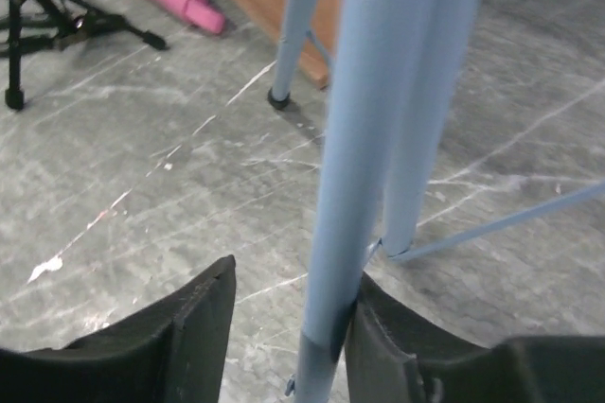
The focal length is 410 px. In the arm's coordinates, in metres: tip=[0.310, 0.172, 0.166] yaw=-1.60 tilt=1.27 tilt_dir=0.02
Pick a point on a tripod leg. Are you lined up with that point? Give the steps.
Tripod leg: pixel (13, 96)
Spot straight below the gripper: (330, 327)
Error right in the picture ≈ -0.311 m
Error up in the picture ≈ 0.229 m
Picture right, in the arm's axes = (cos(yaw), sin(yaw)) = (cos(-1.60), sin(-1.60)) = (-0.029, -1.000)
Picture up, in the arm's axes = (-sin(yaw), cos(yaw)) = (1.000, -0.029)
Move = error right × picture right + error up × picture up = -0.311 × (-0.029, -1.000) + 0.229 × (1.000, -0.029) = (0.238, 0.304) m
New position = tip + move = (0.310, 0.172) + (0.238, 0.304) = (0.548, 0.476) m
Length of the move = √(0.238² + 0.304²) = 0.386 m
Lined up (within 0.02 m)? 0.386 ≥ 0.02, so no
